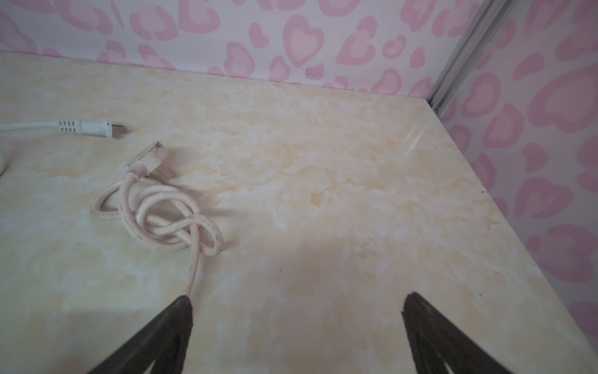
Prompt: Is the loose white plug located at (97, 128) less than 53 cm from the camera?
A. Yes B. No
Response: A

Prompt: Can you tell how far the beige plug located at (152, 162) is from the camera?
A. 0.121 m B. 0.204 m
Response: B

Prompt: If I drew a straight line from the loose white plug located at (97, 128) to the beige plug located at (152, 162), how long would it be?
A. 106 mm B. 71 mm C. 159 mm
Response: A

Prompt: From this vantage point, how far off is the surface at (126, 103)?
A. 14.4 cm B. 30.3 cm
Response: B

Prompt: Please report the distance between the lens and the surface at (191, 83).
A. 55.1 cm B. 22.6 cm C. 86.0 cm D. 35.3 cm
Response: D

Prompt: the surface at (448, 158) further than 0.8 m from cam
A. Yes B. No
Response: B

